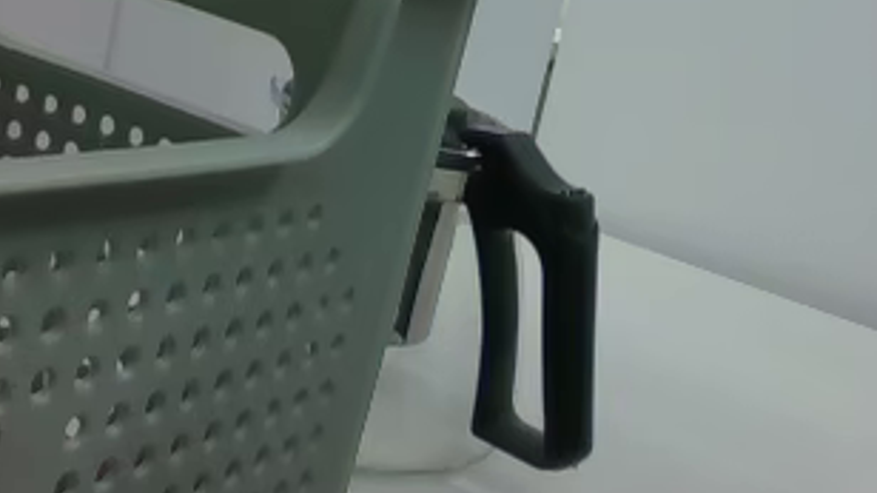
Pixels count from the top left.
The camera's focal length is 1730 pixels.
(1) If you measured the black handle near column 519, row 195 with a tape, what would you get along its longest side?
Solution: 10.9 centimetres
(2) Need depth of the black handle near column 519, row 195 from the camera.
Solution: 55.6 centimetres
